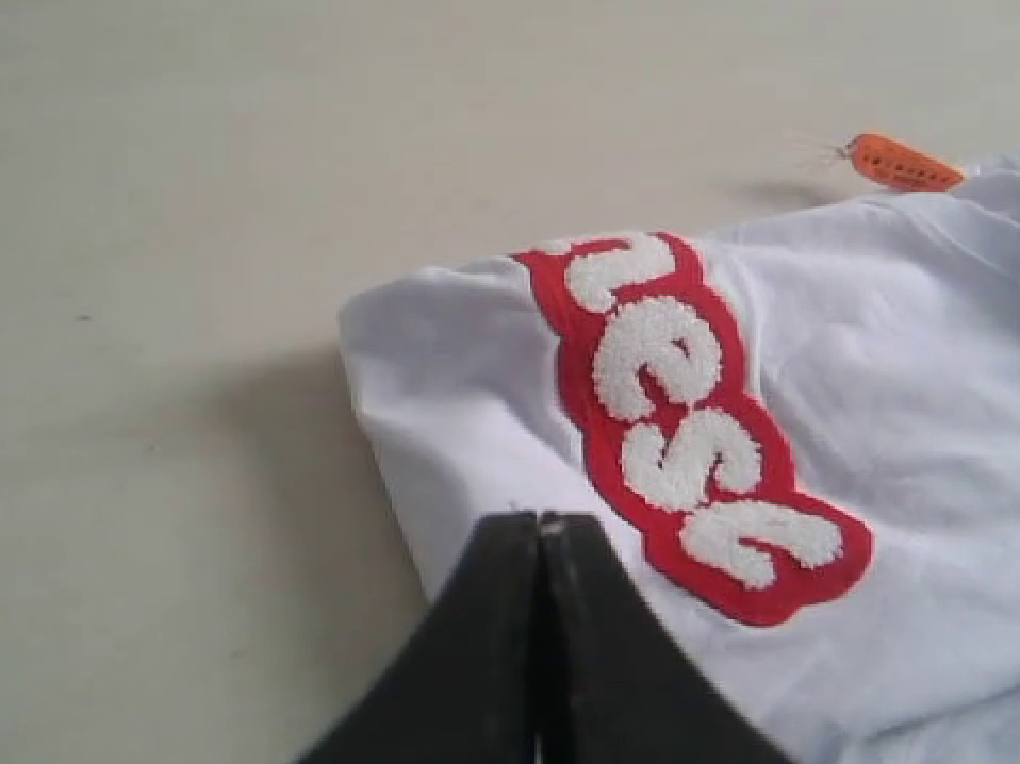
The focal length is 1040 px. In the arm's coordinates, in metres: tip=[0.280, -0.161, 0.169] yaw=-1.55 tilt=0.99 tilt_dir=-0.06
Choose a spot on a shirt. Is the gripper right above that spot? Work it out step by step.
Shirt: at (920, 424)
Where the gripper would land: below the picture
Offset right in the picture ≈ 0.150 m
Offset up in the picture ≈ 0.131 m
Picture right, in the arm's axes = (cos(yaw), sin(yaw)) = (cos(-1.55), sin(-1.55)) = (0.021, -1.000)
Picture up, in the arm's axes = (-sin(yaw), cos(yaw)) = (1.000, 0.021)
Move = offset right * picture right + offset up * picture up = 0.150 * (0.021, -1.000) + 0.131 * (1.000, 0.021) = (0.134, -0.147) m
New position = tip + move = (0.280, -0.161) + (0.134, -0.147) = (0.414, -0.308) m
Length of the move = sqrt(0.134^2 + (-0.147)^2) = 0.199 m
Lined up (within 0.02 m)? 0.199 >= 0.02, so no
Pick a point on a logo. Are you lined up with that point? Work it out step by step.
Logo: at (691, 418)
Where the gripper would land: below the picture
Offset right in the picture ≈ 0.073 m
Offset up in the picture ≈ 0.129 m
Picture right, in the arm's axes = (cos(yaw), sin(yaw)) = (cos(-1.55), sin(-1.55)) = (0.021, -1.000)
Picture up, in the arm's axes = (-sin(yaw), cos(yaw)) = (1.000, 0.021)
Move = offset right * picture right + offset up * picture up = 0.073 * (0.021, -1.000) + 0.129 * (1.000, 0.021) = (0.131, -0.070) m
New position = tip + move = (0.280, -0.161) + (0.131, -0.070) = (0.411, -0.231) m
Length of the move = sqrt(0.131^2 + (-0.070)^2) = 0.149 m
Lined up (within 0.02 m)? 0.149 >= 0.02, so no
